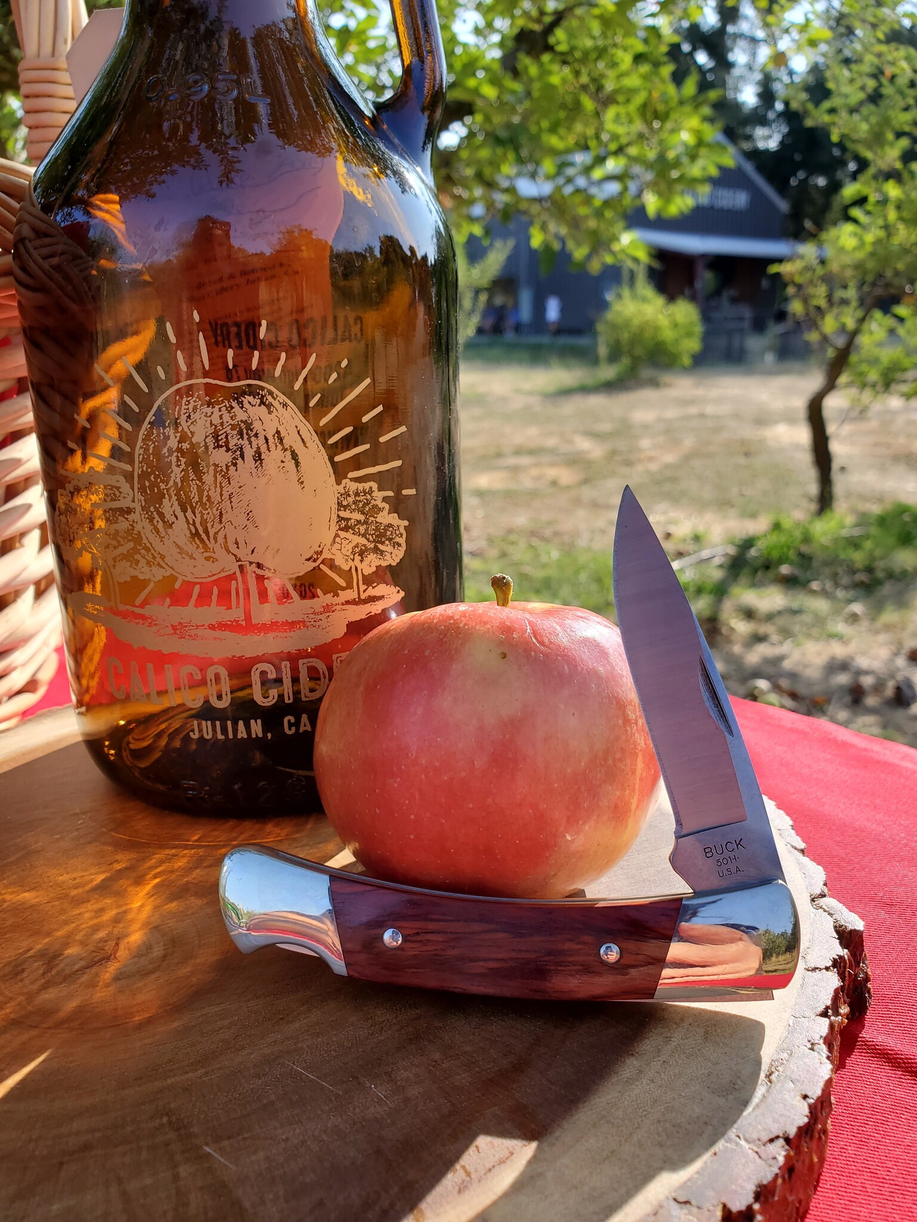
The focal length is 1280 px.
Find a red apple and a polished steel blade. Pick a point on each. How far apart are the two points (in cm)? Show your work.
Red apple: at (487, 750), depth ≈ 22.0 cm
Polished steel blade: at (688, 719), depth ≈ 21.7 cm
Difference across the image ≈ 3.4 cm
Depth difference = 22.0 − 21.7 = 0.3 cm
Total distance = √(difference across the image² + depth difference²) = √(3.4² + 0.3²) = 3.4 cm
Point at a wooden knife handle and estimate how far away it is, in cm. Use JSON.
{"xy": [501, 944], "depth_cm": 20.7}
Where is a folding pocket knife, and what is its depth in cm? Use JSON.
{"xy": [577, 932], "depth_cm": 20.5}
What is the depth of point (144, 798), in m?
0.283
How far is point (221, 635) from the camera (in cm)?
25.3
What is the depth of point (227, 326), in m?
0.241
